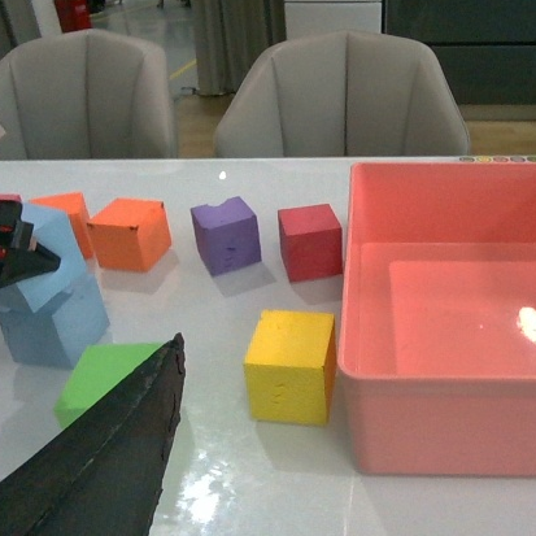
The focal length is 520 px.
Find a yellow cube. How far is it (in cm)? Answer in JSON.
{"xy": [290, 360], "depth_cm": 37.6}
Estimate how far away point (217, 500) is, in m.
0.352
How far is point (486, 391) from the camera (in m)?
0.309
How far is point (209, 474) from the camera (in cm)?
36.9
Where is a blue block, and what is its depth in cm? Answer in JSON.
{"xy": [51, 338], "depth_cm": 43.7}
